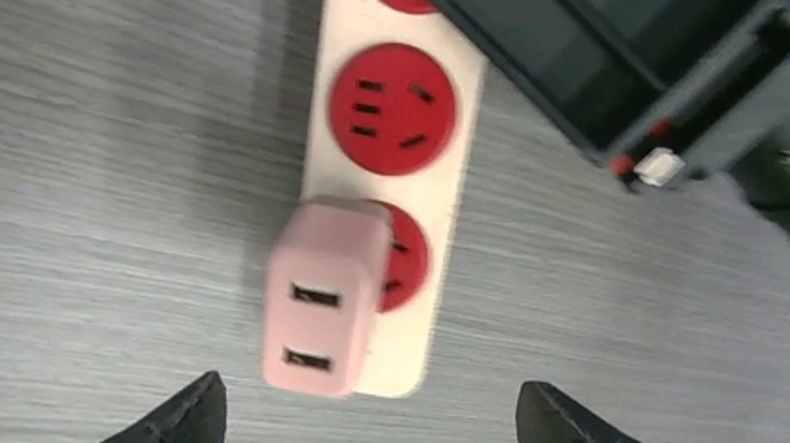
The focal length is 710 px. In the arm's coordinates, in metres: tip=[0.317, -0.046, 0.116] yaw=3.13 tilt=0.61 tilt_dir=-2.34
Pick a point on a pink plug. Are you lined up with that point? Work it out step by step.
Pink plug: at (329, 257)
Spot straight below the gripper: (328, 332)
Offset right in the image ≈ 0.002 m
Offset up in the image ≈ 0.019 m
Image right, in the arm's axes = (cos(yaw), sin(yaw)) = (cos(3.13), sin(3.13)) = (-1.000, 0.012)
Image up, in the arm's axes = (-sin(yaw), cos(yaw)) = (-0.012, -1.000)
Move = offset right × image right + offset up × image up = 0.002 × (-1.000, 0.012) + 0.019 × (-0.012, -1.000) = (-0.002, -0.019) m
New position = tip + move = (0.317, -0.046) + (-0.002, -0.019) = (0.315, -0.065) m
Distance to move = √((-0.002)² + (-0.019)²) = 0.019 m
Lined up (within 0.02 m)? 0.019 < 0.02, so yes
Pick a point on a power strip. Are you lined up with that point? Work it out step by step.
Power strip: at (397, 72)
Spot straight below the gripper: (328, 332)
Offset right in the image ≈ 0.033 m
Offset up in the image ≈ 0.055 m
Image right, in the arm's axes = (cos(yaw), sin(yaw)) = (cos(3.13), sin(3.13)) = (-1.000, 0.012)
Image up, in the arm's axes = (-sin(yaw), cos(yaw)) = (-0.012, -1.000)
Move = offset right × image right + offset up × image up = 0.033 × (-1.000, 0.012) + 0.055 × (-0.012, -1.000) = (-0.034, -0.055) m
New position = tip + move = (0.317, -0.046) + (-0.034, -0.055) = (0.283, -0.101) m
Distance to move = √((-0.034)² + (-0.055)²) = 0.065 m
Lined up (within 0.02 m)? 0.065 ≥ 0.02, so no
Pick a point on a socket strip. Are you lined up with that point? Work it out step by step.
Socket strip: at (358, 24)
Spot straight below the gripper: (328, 332)
Offset right in the image ≈ 0.025 m
Offset up in the image ≈ 0.067 m
Image right, in the arm's axes = (cos(yaw), sin(yaw)) = (cos(3.13), sin(3.13)) = (-1.000, 0.012)
Image up, in the arm's axes = (-sin(yaw), cos(yaw)) = (-0.012, -1.000)
Move = offset right × image right + offset up × image up = 0.025 × (-1.000, 0.012) + 0.067 × (-0.012, -1.000) = (-0.026, -0.067) m
New position = tip + move = (0.317, -0.046) + (-0.026, -0.067) = (0.291, -0.113) m
Distance to move = √((-0.026)² + (-0.067)²) = 0.072 m
Lined up (within 0.02 m)? 0.072 ≥ 0.02, so no
